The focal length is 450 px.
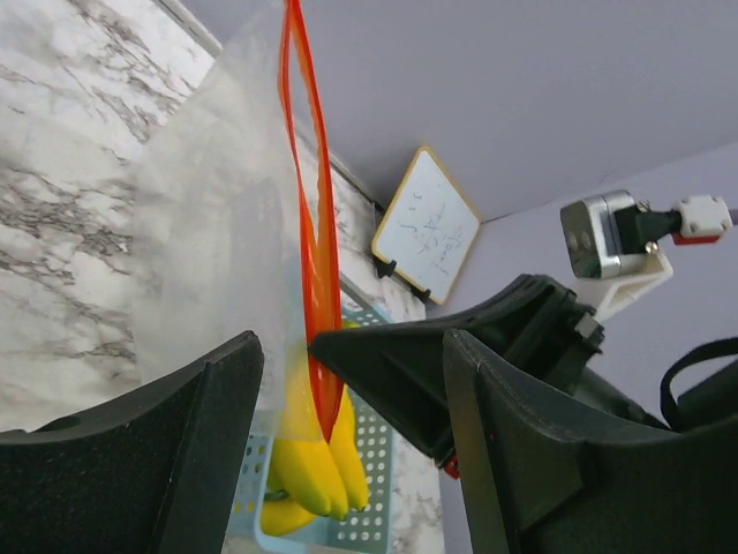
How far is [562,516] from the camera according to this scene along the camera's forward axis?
0.202ft

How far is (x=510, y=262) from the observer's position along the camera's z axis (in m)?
0.951

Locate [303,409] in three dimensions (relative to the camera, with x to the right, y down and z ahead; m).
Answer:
(-0.035, 0.064, 0.230)

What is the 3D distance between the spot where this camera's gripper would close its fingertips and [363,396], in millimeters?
83

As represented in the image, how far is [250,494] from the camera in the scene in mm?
360

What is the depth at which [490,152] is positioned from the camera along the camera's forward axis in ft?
2.662

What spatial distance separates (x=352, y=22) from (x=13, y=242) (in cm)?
46.6

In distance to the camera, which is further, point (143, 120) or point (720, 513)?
point (143, 120)

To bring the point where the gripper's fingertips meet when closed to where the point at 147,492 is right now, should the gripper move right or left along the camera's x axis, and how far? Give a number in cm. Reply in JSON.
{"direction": "left", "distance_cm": 3.0}

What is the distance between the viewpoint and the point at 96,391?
347 millimetres

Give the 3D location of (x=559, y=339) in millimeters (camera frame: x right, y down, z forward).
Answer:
(84, 26, 204)

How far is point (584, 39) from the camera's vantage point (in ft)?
1.995

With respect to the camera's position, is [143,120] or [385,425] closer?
[143,120]

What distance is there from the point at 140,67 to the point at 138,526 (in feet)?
1.693

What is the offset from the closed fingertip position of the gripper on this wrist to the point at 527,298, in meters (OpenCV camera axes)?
(0.078, -0.012, 0.057)

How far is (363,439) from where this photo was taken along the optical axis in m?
0.566

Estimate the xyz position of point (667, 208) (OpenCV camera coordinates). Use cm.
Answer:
(53.2, -13.5, 81.0)

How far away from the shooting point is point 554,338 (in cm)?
20.5

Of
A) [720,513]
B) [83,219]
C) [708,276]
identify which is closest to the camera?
[720,513]

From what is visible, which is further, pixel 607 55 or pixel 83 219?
pixel 607 55

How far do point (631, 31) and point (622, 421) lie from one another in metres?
0.704

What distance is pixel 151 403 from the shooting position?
85 mm

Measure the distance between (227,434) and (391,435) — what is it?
1.529ft

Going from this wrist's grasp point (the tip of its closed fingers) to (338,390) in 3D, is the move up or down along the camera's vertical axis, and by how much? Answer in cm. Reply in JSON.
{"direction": "down", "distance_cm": 3.9}

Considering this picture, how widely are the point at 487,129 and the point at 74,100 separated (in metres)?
0.591

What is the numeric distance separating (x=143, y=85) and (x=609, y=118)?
0.687m

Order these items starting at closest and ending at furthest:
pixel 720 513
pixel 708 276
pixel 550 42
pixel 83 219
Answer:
1. pixel 720 513
2. pixel 83 219
3. pixel 550 42
4. pixel 708 276
